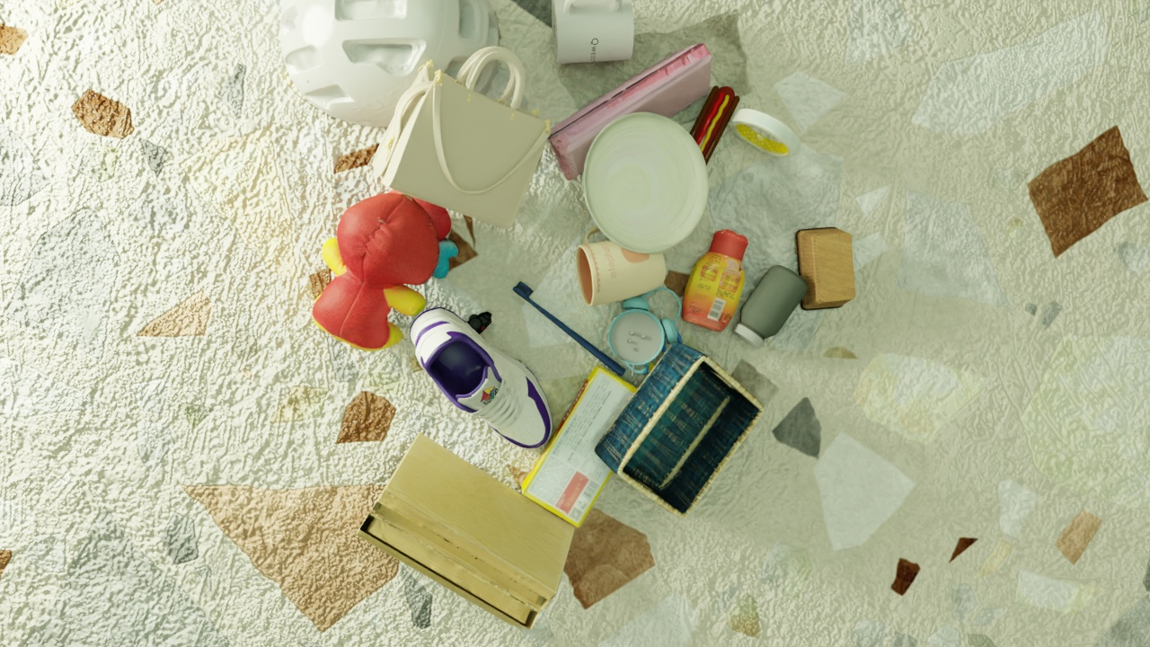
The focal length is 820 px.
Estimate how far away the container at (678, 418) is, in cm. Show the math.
Opposite edges: (723, 369), (635, 488)
True span: about 19.3 cm
Span in the image = sqrt((723 - 635)^2 + (488 - 369)^2) = 148 px
Distance = focal length * true span / span in the image = 820 * 19.3 / 148 = 106.9 cm
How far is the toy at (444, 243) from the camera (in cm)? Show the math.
Opposite edges: (420, 199), (443, 279)
True span: about 10.8 cm
Span in the image = sqrt((443 - 420)^2 + (279 - 199)^2) = 83 px
Distance = focal length * true span / span in the image = 820 * 10.8 / 83 = 106.7 cm
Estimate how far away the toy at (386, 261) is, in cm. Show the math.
Opposite edges: (399, 194), (352, 346)
True span: about 19.8 cm
Span in the image = sqrt((399 - 352)^2 + (346 - 194)^2) = 159 px
Distance = focal length * true span / span in the image = 820 * 19.8 / 159 = 102.1 cm
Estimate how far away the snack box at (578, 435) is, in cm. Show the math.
Opposite edges: (626, 382), (547, 509)
True span: about 20.2 cm
Span in the image = sqrt((626 - 547)^2 + (509 - 382)^2) = 150 px
Distance = focal length * true span / span in the image = 820 * 20.2 / 150 = 110.4 cm
